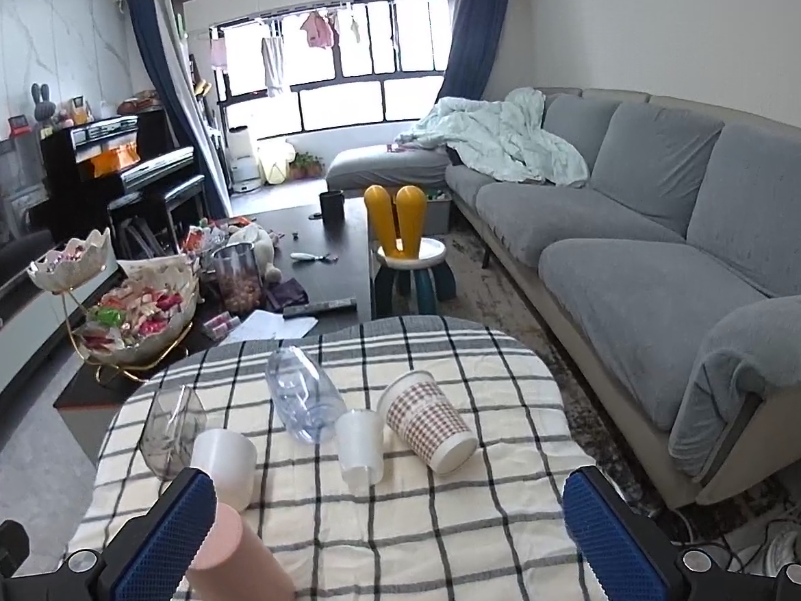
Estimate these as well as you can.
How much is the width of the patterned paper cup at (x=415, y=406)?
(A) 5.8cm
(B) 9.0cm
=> A
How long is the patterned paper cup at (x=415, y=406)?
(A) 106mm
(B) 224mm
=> A
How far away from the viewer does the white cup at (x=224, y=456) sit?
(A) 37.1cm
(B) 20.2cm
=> A
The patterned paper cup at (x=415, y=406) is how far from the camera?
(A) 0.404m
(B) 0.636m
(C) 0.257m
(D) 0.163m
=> A
